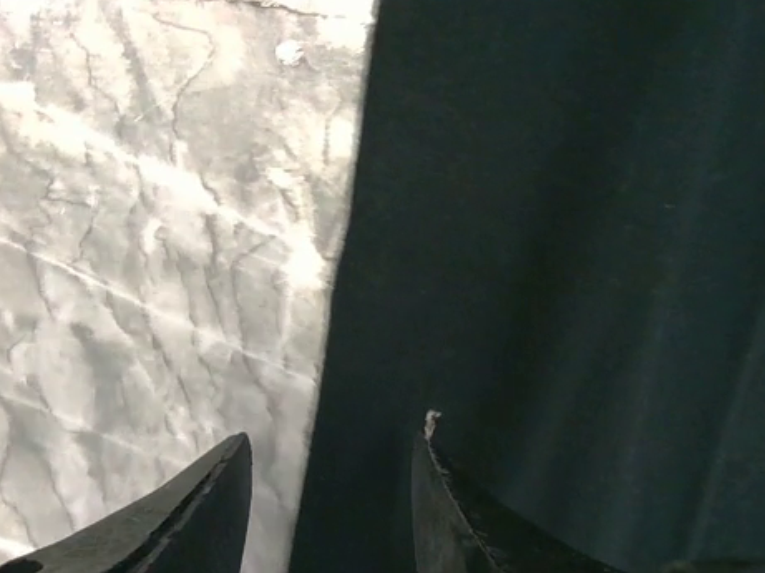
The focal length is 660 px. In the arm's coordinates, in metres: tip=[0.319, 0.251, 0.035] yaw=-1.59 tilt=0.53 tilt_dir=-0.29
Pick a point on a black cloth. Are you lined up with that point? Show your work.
Black cloth: pixel (606, 264)
Going straight down, the gripper lands at: (321, 419)
Error right in the picture ≈ 0.070 m
Error up in the picture ≈ 0.037 m
Picture right, in the arm's axes = (cos(yaw), sin(yaw)) = (cos(-1.59), sin(-1.59)) = (-0.019, -1.000)
Picture up, in the arm's axes = (-sin(yaw), cos(yaw)) = (1.000, -0.019)
Move = error right * picture right + error up * picture up = 0.070 * (-0.019, -1.000) + 0.037 * (1.000, -0.019) = (0.036, -0.071) m
New position = tip + move = (0.319, 0.251) + (0.036, -0.071) = (0.355, 0.180) m
Length of the move = sqrt(0.036^2 + (-0.071)^2) = 0.080 m
Lined up (within 0.02 m)? 0.080 >= 0.02, so no
